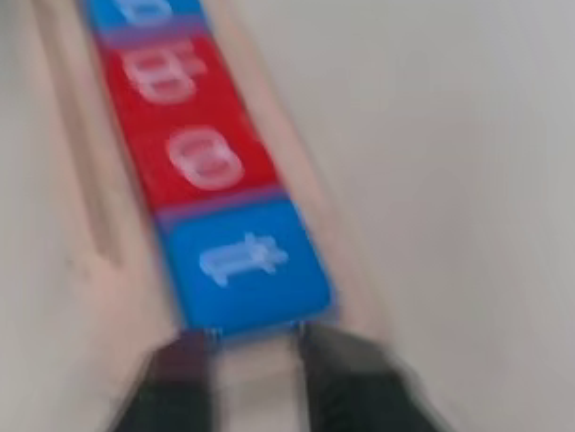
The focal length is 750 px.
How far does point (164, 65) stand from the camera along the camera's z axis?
0.193 m

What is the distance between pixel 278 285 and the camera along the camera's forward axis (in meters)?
0.154

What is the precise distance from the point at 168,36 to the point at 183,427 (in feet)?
0.488

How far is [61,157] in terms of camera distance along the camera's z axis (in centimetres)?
18.3

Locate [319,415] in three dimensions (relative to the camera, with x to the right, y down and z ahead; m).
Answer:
(0.004, 0.023, 0.084)

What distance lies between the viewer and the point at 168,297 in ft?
0.515

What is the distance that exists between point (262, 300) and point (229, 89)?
6.3 centimetres

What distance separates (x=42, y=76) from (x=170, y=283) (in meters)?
0.080

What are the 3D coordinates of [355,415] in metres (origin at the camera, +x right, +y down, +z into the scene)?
(0.007, 0.020, 0.072)

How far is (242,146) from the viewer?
17.8 centimetres

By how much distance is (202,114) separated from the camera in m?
0.184

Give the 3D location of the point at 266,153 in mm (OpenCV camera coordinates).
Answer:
(-5, -14, 178)

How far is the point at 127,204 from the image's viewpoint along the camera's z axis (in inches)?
6.82

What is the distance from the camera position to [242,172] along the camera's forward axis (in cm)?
17.2

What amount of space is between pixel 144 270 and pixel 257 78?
2.88 inches

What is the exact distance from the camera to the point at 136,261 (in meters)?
0.164
